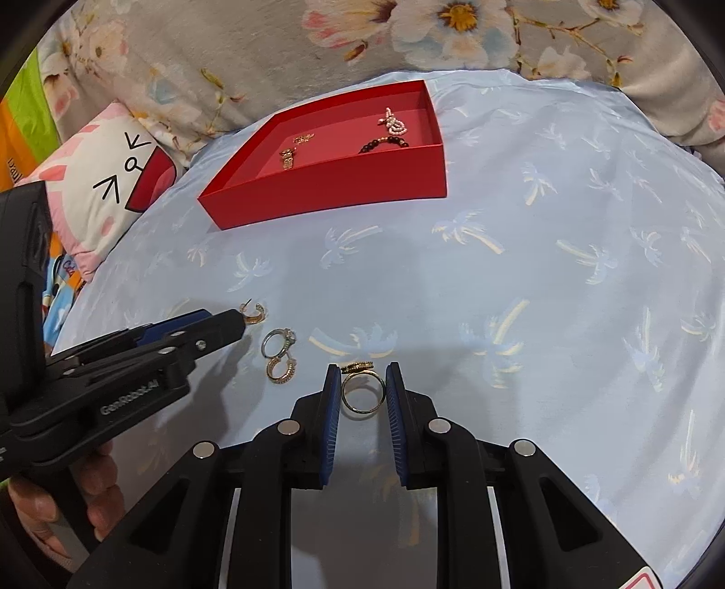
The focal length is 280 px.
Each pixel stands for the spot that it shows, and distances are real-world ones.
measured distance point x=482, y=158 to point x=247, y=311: 25.6 centimetres
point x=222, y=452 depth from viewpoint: 6.7 centimetres
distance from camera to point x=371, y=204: 23.0 centimetres
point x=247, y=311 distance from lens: 19.2 centimetres
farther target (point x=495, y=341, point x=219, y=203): point x=219, y=203
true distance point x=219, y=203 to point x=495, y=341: 26.8 centimetres
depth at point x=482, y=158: 23.4 centimetres
